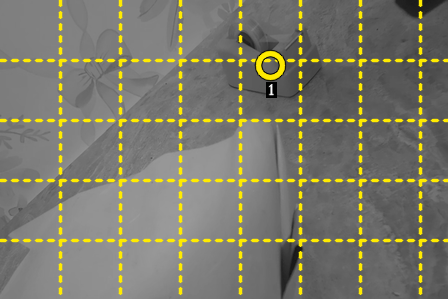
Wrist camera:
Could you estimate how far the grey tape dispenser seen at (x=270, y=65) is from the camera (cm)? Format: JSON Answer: {"value_cm": 25.5}
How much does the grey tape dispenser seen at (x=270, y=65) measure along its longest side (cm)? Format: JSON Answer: {"value_cm": 12.0}
